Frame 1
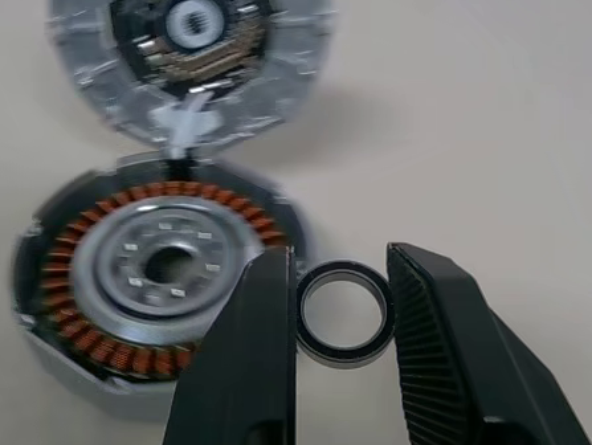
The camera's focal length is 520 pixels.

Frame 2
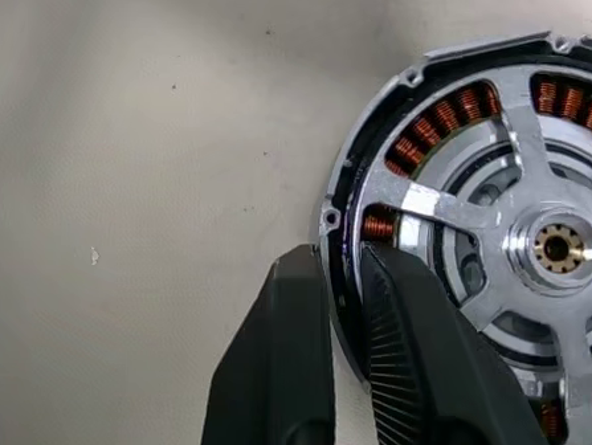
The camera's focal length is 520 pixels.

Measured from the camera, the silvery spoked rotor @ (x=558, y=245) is 103 millimeters away.
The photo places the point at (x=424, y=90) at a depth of 112 millimeters.
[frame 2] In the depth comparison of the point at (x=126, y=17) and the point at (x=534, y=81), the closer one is the point at (x=534, y=81).
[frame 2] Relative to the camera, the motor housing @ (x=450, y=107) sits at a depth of 111 millimeters.
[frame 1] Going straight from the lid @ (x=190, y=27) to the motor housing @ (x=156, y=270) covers 83 millimeters.
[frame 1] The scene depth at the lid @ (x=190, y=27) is 176 millimeters.
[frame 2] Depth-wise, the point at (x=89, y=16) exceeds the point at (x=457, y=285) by 29 millimeters.
